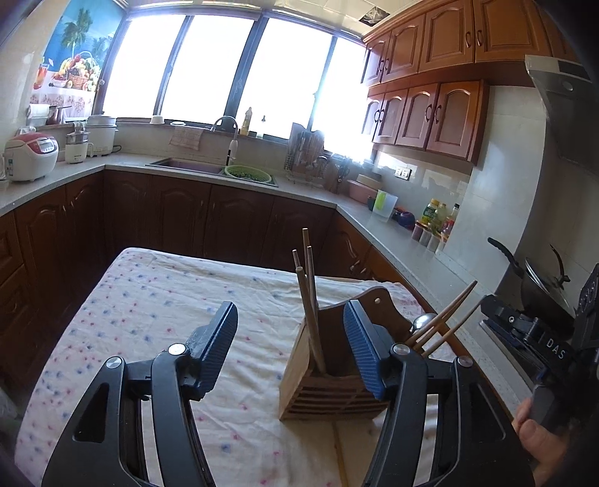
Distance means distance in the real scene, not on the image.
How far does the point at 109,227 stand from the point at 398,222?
1.851 metres

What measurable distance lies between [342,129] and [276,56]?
890 mm

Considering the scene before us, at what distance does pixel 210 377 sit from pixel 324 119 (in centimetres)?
207.9

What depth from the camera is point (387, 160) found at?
70.18 inches

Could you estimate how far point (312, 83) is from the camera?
5.316ft

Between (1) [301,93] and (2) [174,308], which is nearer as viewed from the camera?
(2) [174,308]

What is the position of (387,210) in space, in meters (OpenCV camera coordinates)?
(0.573, -0.205, 1.238)

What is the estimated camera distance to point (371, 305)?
238mm

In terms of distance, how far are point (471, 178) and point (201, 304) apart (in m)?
1.078

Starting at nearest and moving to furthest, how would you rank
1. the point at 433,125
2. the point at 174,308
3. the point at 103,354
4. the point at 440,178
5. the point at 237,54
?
the point at 103,354, the point at 174,308, the point at 433,125, the point at 440,178, the point at 237,54

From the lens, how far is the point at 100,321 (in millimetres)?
268

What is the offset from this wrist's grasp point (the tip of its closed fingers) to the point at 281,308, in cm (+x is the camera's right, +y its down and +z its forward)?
(-1.4, 8.9, 31.7)

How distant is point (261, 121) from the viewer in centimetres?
161.9

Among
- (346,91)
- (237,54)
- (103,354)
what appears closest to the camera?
(103,354)

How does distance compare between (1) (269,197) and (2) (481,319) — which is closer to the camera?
(2) (481,319)

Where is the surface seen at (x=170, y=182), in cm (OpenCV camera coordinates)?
(-64.4, -35.0, 112.2)

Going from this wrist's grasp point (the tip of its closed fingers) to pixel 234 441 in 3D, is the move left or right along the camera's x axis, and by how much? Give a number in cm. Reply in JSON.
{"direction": "left", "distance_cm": 6.2}

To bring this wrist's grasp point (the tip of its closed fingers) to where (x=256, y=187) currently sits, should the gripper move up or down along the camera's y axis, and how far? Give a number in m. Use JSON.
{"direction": "up", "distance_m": 0.349}

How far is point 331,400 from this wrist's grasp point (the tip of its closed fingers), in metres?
0.168

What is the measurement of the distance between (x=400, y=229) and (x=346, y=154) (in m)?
1.011

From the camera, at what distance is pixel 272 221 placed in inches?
51.76

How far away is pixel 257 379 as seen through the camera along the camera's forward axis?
288 millimetres

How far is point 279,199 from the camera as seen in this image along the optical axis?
126.5cm

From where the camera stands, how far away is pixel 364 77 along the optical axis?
55.93 inches

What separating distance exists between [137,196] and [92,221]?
33.5cm

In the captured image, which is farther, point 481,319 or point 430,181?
point 430,181

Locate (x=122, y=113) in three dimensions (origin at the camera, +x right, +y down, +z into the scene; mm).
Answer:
(-1482, -1185, 1419)
